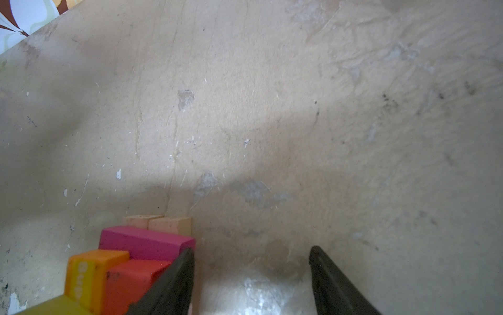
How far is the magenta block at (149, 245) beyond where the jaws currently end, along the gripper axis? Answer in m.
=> Roughly 0.006 m
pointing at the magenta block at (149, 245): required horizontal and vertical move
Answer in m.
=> 0.056 m to the left, 0.002 m up
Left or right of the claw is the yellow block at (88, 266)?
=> Left
